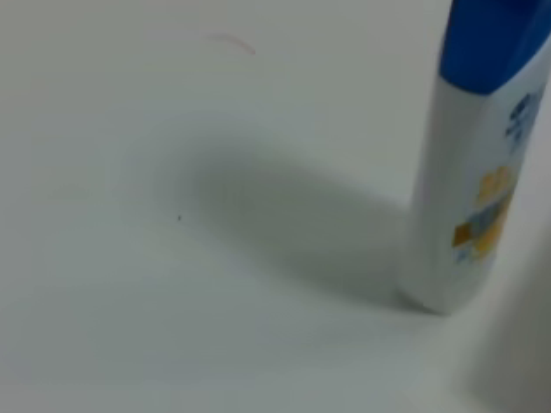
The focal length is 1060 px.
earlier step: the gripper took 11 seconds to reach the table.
> Where along the depth axis is the point at 207,333, counting from the camera? Answer in a sentence.
Its depth is about 45.5 cm.
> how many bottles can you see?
just one
> Guess how far the point at 380,368 is from the lens. Tell me briefly.
44.5 cm.
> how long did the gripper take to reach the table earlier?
it took 11 seconds.
> depth of the shampoo bottle at 490,111
Answer in a sentence.
The camera is 36.2 cm from the shampoo bottle at 490,111.
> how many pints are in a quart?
two pints
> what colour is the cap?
blue
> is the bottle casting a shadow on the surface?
yes, it is
> Need depth of the point at 394,174 from the camera. Tell me briefly.
51.8 cm or so.
